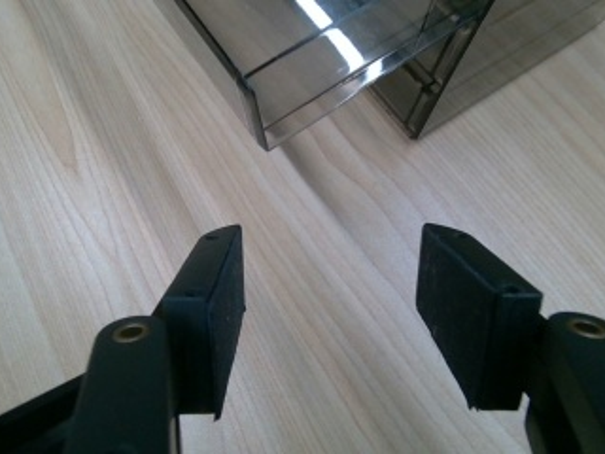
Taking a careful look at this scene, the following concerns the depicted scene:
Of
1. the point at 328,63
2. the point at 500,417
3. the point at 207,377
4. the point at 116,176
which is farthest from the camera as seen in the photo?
the point at 116,176

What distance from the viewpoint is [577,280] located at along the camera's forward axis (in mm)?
184

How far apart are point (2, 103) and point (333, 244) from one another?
180 millimetres

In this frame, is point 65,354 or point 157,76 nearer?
point 65,354

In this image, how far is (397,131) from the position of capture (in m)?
0.204

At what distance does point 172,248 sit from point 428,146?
0.428 feet

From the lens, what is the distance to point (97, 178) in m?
0.192

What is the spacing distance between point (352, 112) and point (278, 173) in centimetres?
5.0

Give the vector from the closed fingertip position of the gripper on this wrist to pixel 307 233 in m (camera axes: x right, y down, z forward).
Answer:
(-0.005, -0.003, 0.074)

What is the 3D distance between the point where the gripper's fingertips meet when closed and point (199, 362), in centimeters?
5.2

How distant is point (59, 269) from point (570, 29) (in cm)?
26.6

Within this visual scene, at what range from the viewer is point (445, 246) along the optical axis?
0.278ft

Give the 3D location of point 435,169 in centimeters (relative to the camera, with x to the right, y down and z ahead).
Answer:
(6.4, -2.8, 19.8)

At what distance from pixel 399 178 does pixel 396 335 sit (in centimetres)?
7.3

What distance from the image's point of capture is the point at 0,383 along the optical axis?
0.535ft

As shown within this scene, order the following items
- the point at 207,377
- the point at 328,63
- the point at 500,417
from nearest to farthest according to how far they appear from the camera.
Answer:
1. the point at 207,377
2. the point at 328,63
3. the point at 500,417

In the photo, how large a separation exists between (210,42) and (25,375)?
0.502ft

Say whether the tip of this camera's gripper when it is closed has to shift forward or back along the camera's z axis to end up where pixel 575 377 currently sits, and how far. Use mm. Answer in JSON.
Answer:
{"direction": "back", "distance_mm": 57}

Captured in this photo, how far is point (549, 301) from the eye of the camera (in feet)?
0.593

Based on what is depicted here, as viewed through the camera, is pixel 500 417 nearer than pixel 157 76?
Yes

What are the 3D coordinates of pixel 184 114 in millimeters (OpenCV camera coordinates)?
(-59, -56, 204)

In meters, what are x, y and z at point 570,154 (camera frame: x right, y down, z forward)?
(0.132, -0.036, 0.203)

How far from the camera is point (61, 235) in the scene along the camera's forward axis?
0.183m

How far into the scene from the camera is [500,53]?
17.1 centimetres

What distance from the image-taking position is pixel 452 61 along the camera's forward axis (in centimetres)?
15.2

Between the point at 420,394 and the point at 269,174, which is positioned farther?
the point at 269,174

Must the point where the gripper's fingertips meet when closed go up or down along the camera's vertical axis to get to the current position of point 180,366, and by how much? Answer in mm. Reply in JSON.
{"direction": "down", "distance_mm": 17}
